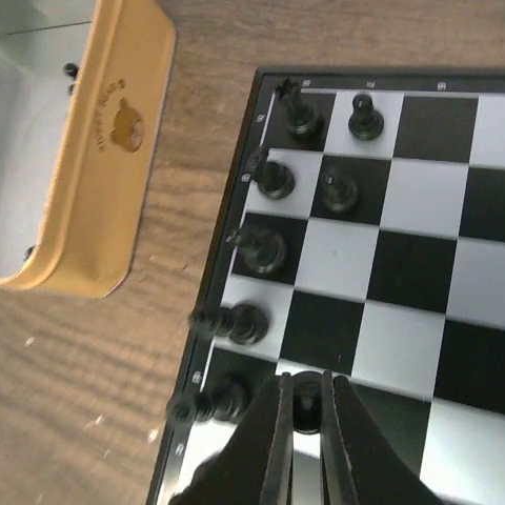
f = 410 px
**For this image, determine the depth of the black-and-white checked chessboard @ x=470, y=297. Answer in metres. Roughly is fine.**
Around 0.16 m.

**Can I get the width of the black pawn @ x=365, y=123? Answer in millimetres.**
I'd estimate 14 mm.

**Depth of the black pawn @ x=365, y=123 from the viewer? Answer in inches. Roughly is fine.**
It's 7 in away.

